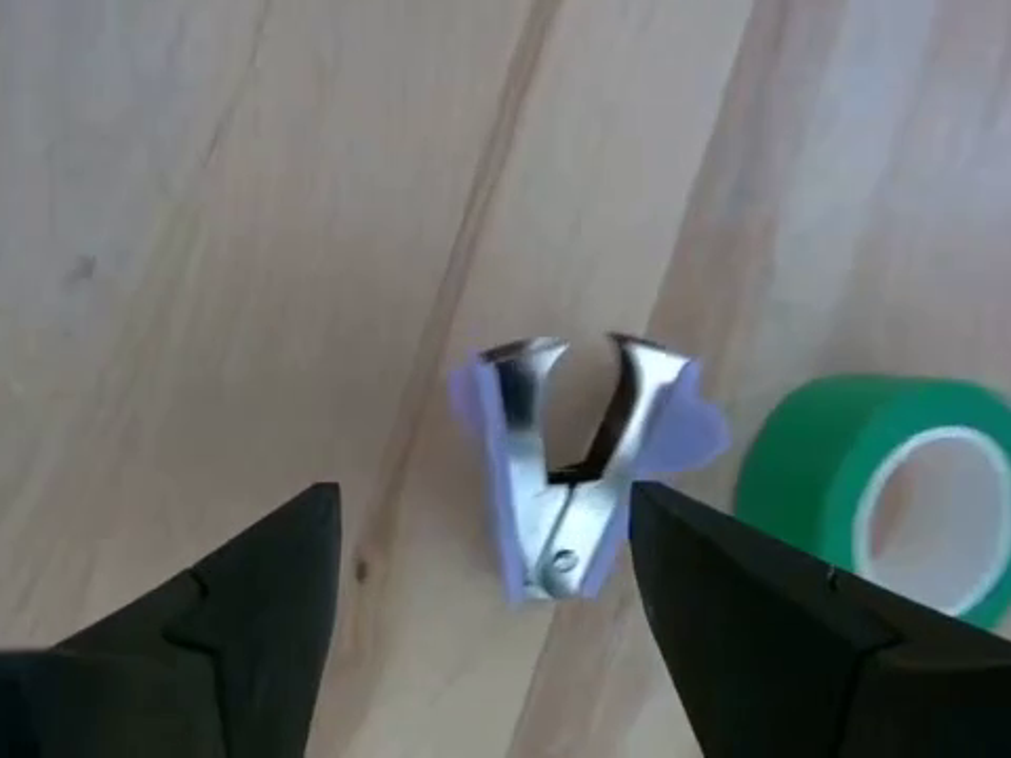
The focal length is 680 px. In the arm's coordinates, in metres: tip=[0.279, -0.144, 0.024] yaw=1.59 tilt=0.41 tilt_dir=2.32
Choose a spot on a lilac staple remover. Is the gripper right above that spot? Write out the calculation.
Lilac staple remover: at (588, 466)
Going straight down, the gripper lands at: (431, 473)
Error right in the picture ≈ 0.026 m
Error up in the picture ≈ 0.002 m
Picture right, in the arm's axes = (cos(yaw), sin(yaw)) = (cos(1.59), sin(1.59)) = (-0.019, 1.000)
Picture up, in the arm's axes = (-sin(yaw), cos(yaw)) = (-1.000, -0.019)
Move = error right * picture right + error up * picture up = 0.026 * (-0.019, 1.000) + 0.002 * (-1.000, -0.019) = (-0.002, 0.026) m
Target = tip + move = (0.279, -0.144) + (-0.002, 0.026) = (0.277, -0.118) m
Length of the move = sqrt((-0.002)^2 + 0.026^2) = 0.026 m
Lined up (within 0.02 m)? 0.026 >= 0.02, so no
